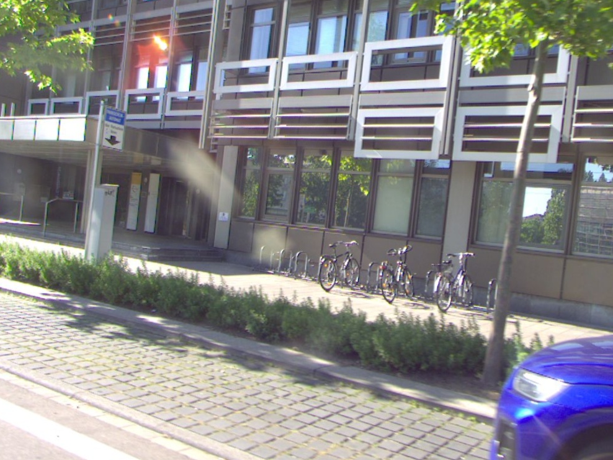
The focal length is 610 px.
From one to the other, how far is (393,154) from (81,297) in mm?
7397

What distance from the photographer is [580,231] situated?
12497 millimetres

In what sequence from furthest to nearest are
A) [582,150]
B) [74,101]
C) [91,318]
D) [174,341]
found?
[74,101] → [582,150] → [91,318] → [174,341]

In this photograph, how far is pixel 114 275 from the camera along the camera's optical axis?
9637 millimetres

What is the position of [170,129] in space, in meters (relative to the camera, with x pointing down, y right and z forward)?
(-3.45, -4.82, 22.46)

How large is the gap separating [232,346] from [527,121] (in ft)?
13.5

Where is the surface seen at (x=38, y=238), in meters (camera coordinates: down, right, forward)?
(0.28, -8.19, 19.32)

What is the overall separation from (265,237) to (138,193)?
10.0 meters

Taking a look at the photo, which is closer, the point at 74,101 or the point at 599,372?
the point at 599,372

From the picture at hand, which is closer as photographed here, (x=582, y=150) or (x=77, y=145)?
(x=582, y=150)

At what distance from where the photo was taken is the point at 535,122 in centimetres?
634

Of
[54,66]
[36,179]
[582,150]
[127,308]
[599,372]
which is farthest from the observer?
[36,179]

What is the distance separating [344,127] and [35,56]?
6.83 m

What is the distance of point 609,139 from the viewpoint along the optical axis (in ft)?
36.7

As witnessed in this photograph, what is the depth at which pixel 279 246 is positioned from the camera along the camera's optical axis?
676 inches

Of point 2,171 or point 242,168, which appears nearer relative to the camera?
point 242,168

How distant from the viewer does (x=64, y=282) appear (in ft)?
33.1

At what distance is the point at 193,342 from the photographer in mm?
7404

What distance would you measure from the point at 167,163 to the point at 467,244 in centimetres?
1134

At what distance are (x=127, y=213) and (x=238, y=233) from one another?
9.60 meters

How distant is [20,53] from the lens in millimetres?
12840

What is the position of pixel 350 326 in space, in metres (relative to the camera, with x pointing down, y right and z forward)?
(1.10, 0.53, 7.18)

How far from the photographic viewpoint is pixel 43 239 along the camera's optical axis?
19.1 metres
